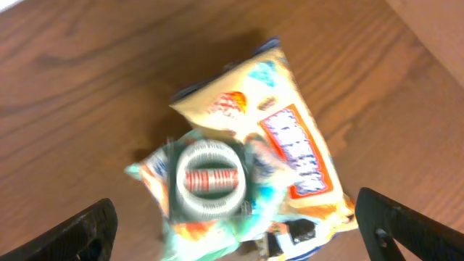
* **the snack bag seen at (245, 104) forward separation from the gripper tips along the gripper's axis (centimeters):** 13.1
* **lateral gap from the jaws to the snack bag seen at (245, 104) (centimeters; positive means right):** 1.3
